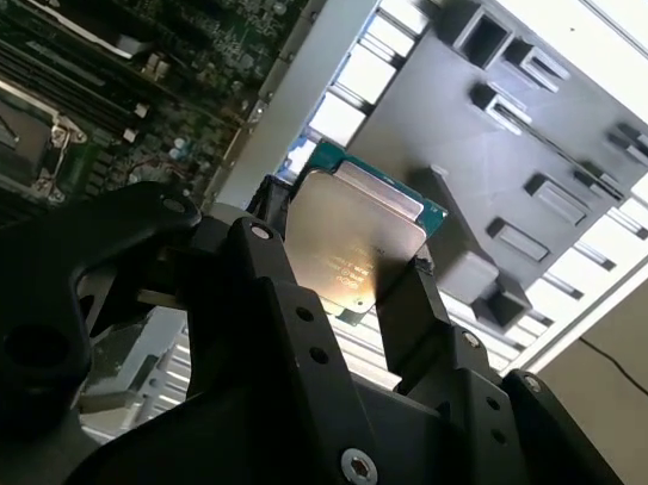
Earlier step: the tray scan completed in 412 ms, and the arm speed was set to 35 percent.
(1) how far away is the cpu seen at (353, 246) from the camera in this shot
(in cm) No need to be exact.
Solution: 14
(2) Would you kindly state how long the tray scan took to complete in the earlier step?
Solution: The tray scan took 412 ms to complete.
(3) Which is at a greater distance from the camera, pixel (326, 281) or pixel (198, 20)?
Solution: pixel (198, 20)
(4) Depth-wise, which is further back, pixel (210, 33) or pixel (531, 259)?
Solution: pixel (531, 259)
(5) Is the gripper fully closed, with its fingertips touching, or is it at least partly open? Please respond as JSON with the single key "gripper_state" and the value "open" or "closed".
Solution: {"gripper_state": "open"}
(6) Checking: how far is pixel (143, 312) from my camera right now? (in cm) No need to be exact.
Solution: 10
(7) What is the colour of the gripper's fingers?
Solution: Black
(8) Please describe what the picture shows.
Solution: A robotic gripper holds a computer processor between its fingers, with a circuit board and a metal and plastic enclosure visible behind it.
